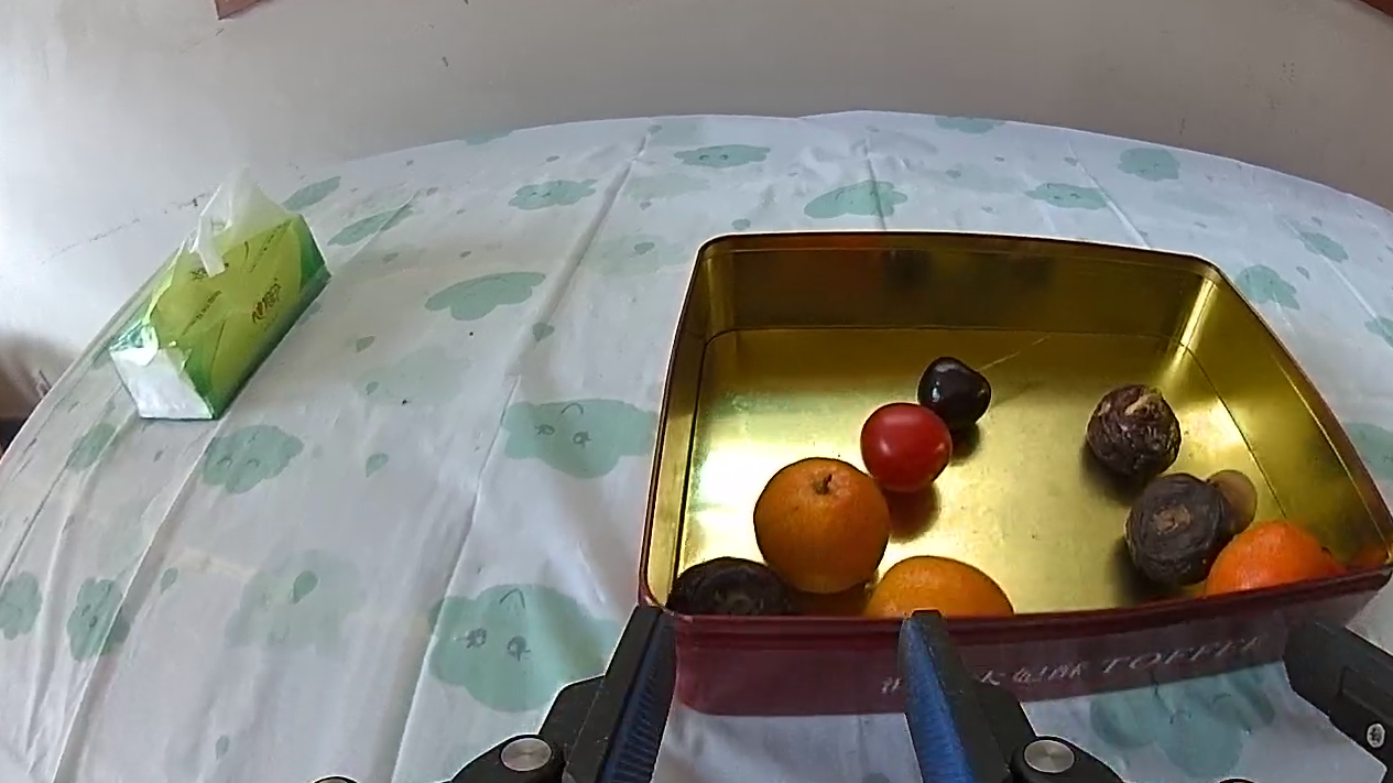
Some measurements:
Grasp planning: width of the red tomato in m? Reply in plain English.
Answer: For the red tomato, the width is 0.032 m.
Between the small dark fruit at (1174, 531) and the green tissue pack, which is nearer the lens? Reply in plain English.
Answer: Comparing the green tissue pack with the small dark fruit at (1174, 531), the nearer to the camera is the small dark fruit.
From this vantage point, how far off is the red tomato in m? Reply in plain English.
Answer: From the lens, the red tomato is about 0.223 m away.
